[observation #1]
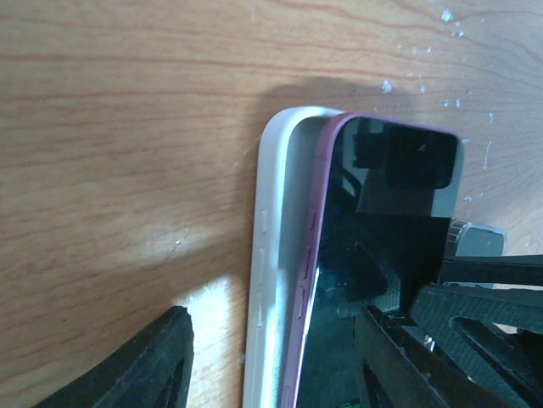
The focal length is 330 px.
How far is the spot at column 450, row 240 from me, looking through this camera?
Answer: 181 mm
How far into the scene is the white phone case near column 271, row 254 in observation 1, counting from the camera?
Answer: 101 mm
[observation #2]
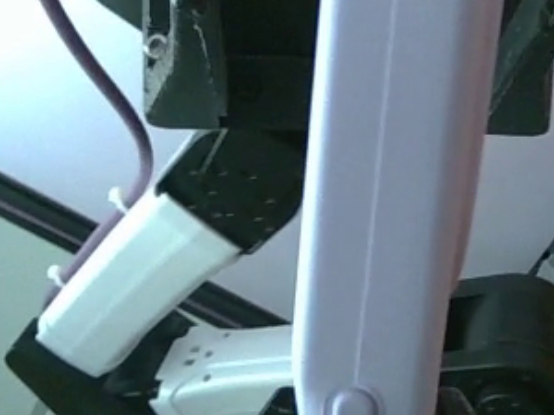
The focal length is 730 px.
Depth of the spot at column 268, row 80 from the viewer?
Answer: 201 mm
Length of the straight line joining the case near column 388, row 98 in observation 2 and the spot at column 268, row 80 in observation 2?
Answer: 148 mm
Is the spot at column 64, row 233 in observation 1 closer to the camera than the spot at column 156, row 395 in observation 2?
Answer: yes
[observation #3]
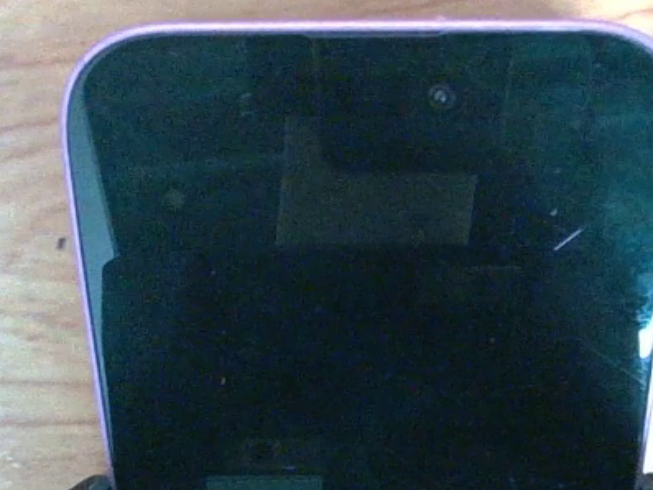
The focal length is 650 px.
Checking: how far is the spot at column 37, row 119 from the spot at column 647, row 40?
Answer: 74 mm
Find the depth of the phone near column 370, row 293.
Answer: 77 mm
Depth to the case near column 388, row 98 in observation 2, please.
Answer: 56 mm
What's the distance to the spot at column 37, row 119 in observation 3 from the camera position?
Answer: 84 mm
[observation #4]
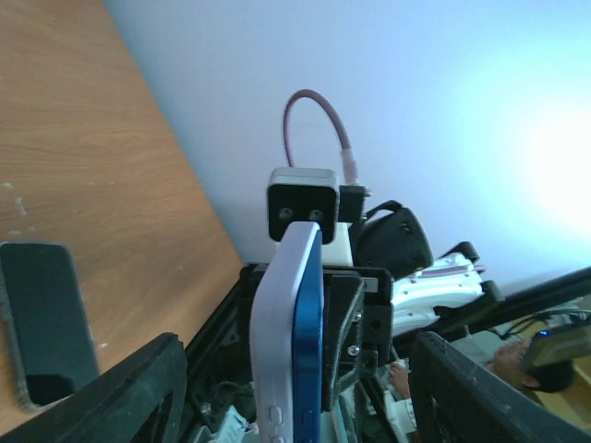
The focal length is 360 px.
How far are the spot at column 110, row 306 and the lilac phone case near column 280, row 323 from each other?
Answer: 387 mm
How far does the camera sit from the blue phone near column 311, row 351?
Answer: 94 mm
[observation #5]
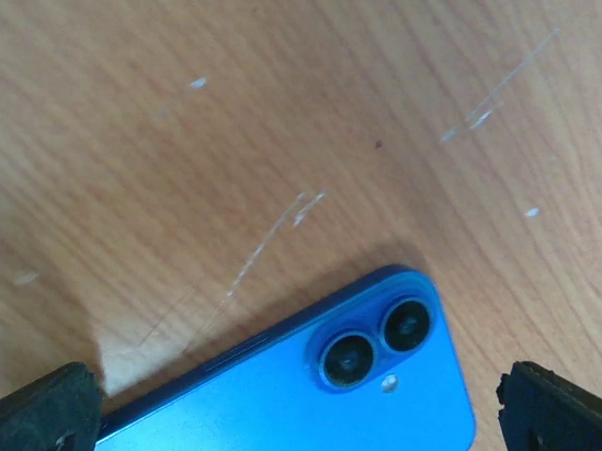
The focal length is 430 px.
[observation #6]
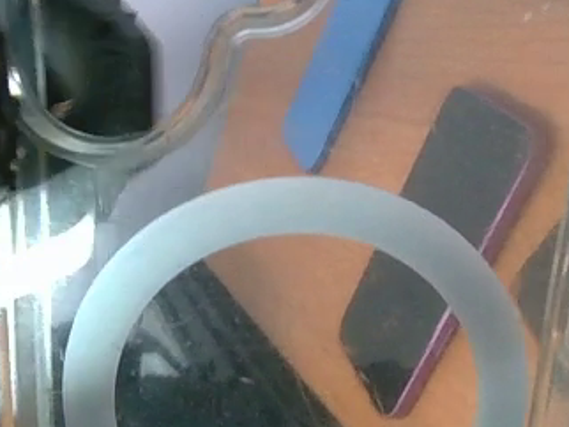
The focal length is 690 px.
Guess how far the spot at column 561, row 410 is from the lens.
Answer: 85 mm
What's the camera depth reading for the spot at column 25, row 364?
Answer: 81 mm
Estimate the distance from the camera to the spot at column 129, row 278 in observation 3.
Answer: 78 mm
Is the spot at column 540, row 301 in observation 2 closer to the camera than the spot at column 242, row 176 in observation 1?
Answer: no
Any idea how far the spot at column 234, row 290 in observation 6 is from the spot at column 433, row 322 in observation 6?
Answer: 24 mm
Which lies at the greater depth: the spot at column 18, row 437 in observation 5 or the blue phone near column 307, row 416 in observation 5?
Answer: the blue phone near column 307, row 416 in observation 5
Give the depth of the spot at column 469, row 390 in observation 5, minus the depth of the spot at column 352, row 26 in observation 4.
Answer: -566 mm
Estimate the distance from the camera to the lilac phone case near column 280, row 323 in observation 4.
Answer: 93 mm
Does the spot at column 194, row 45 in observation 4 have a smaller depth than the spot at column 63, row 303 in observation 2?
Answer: no
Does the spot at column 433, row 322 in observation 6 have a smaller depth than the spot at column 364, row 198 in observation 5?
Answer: yes
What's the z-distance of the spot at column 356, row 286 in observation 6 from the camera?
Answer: 81 mm
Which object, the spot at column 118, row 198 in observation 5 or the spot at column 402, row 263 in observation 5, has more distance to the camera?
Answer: the spot at column 402, row 263 in observation 5
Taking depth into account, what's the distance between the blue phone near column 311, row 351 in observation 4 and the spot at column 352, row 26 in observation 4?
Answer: 750 mm
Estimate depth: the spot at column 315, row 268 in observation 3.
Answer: 77 mm
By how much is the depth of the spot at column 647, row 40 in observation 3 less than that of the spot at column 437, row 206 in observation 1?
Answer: 62 mm
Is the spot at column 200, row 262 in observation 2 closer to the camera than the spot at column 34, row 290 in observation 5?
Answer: no
